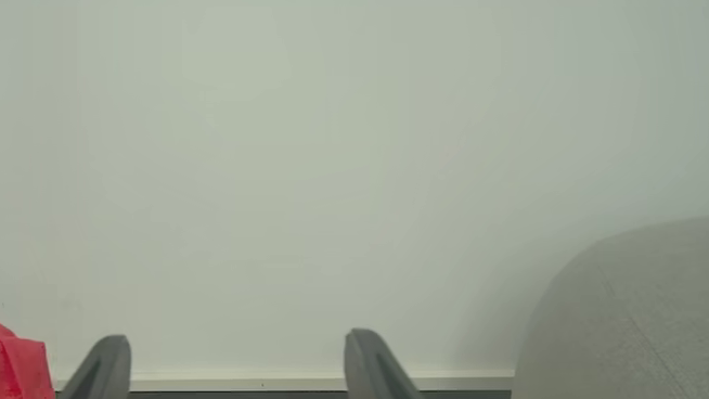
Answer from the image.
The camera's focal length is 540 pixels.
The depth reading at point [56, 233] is 64 cm.
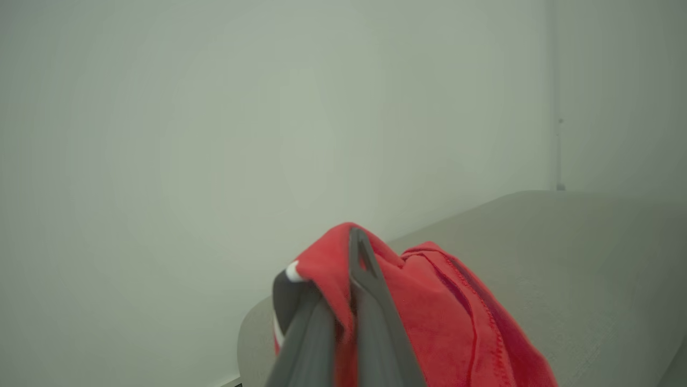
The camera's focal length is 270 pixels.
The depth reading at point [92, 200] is 55 cm.
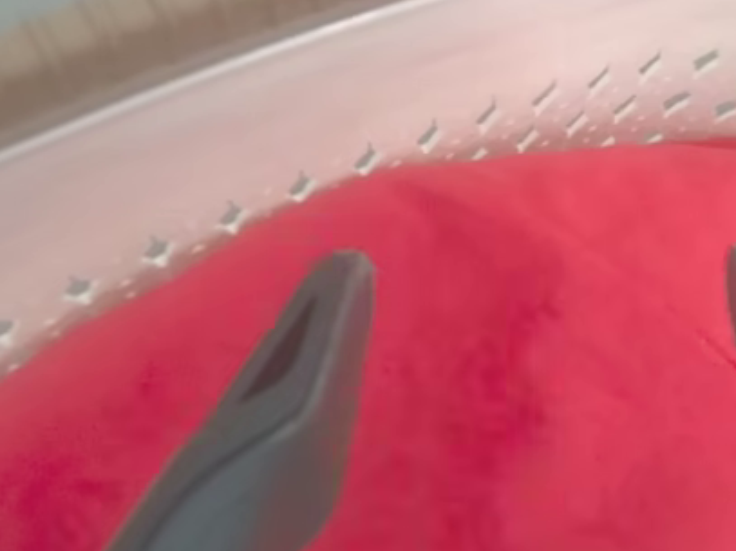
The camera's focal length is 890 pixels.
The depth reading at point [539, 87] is 17 cm.
